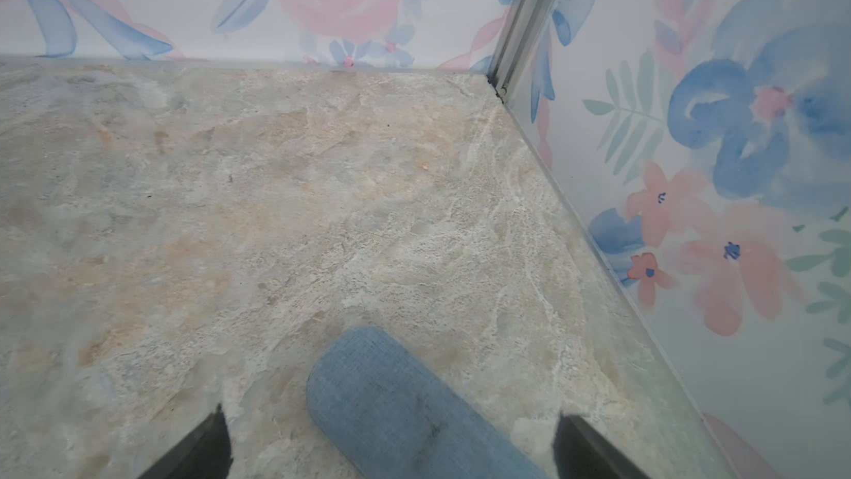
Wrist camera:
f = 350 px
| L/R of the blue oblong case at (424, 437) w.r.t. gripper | right |
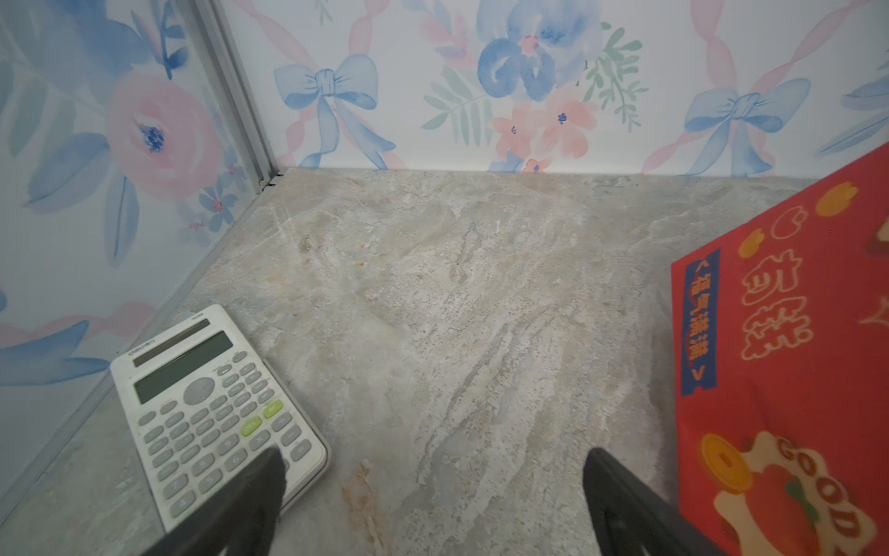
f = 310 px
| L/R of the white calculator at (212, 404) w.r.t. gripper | left |
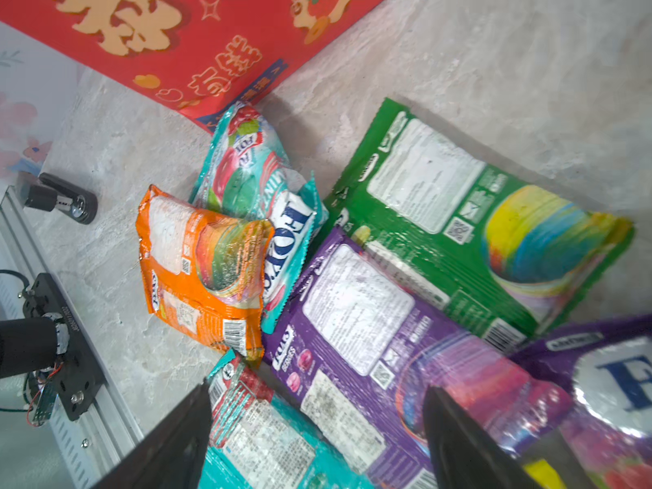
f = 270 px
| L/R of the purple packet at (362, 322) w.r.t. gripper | right |
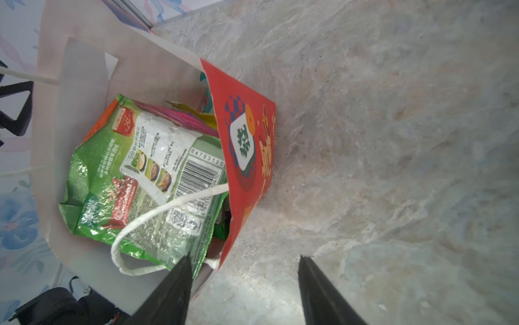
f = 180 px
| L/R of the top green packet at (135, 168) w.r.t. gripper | left |
